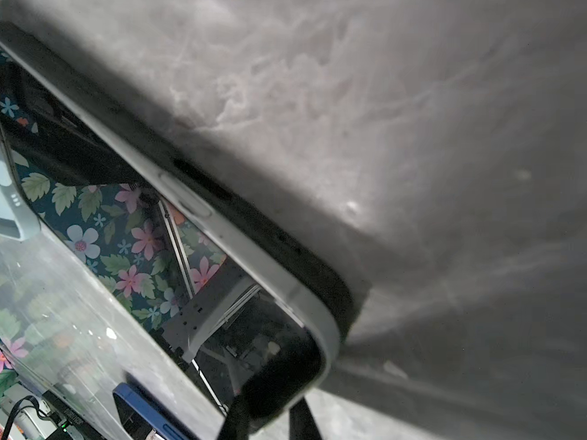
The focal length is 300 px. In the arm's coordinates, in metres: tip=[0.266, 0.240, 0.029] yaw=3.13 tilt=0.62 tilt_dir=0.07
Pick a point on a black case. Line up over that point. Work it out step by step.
Black case: pixel (309, 262)
Going straight down, the gripper lands at: (262, 408)
Gap right in the picture ≈ 0.007 m
Gap up in the picture ≈ 0.049 m
Picture right, in the arm's axes = (cos(yaw), sin(yaw)) = (cos(3.13), sin(3.13)) = (-1.000, 0.012)
Picture up, in the arm's axes = (-sin(yaw), cos(yaw)) = (-0.012, -1.000)
Move = gap right · picture right + gap up · picture up = 0.007 · (-1.000, 0.012) + 0.049 · (-0.012, -1.000) = (-0.008, -0.049) m
New position = tip + move = (0.266, 0.240) + (-0.008, -0.049) = (0.258, 0.191) m
Length of the move = √((-0.008)² + (-0.049)²) = 0.050 m
Lined up before the move (within 0.02 m)? 0.050 ≥ 0.02, so no
